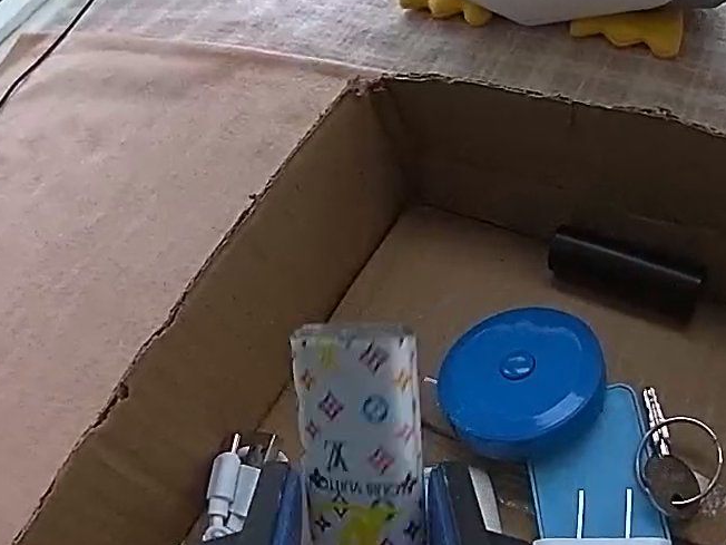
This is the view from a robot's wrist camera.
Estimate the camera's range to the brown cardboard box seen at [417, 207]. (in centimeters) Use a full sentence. The brown cardboard box seen at [417, 207] lies at roughly 27 centimeters from the camera.
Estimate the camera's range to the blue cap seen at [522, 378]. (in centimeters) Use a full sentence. The blue cap seen at [522, 378] lies at roughly 19 centimeters from the camera.
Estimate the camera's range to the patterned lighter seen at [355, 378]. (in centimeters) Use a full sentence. The patterned lighter seen at [355, 378] lies at roughly 11 centimeters from the camera.
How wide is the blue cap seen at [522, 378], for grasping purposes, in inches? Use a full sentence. The blue cap seen at [522, 378] measures 2 inches across.
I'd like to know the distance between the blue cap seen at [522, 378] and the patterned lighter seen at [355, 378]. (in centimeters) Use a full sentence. The Euclidean distance from the blue cap seen at [522, 378] to the patterned lighter seen at [355, 378] measures 9 centimeters.
